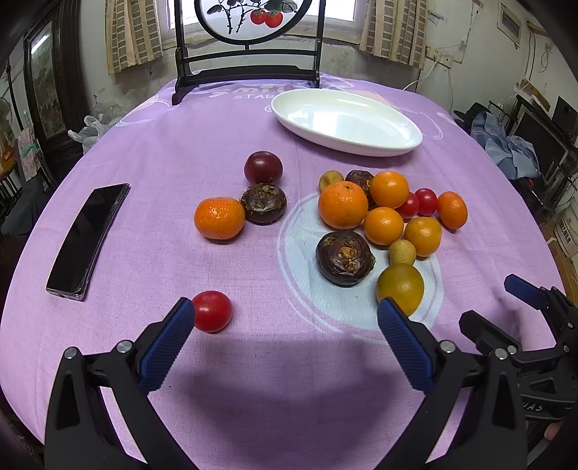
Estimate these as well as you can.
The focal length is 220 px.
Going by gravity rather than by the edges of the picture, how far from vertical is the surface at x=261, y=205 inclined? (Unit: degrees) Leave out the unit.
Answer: 76
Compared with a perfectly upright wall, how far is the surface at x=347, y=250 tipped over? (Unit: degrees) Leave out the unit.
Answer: 83
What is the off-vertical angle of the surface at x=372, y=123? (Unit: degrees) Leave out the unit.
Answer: 86
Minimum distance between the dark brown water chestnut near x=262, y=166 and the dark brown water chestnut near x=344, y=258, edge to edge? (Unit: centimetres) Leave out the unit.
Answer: 8.1
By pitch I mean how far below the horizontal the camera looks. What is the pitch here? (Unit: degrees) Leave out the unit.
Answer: 53
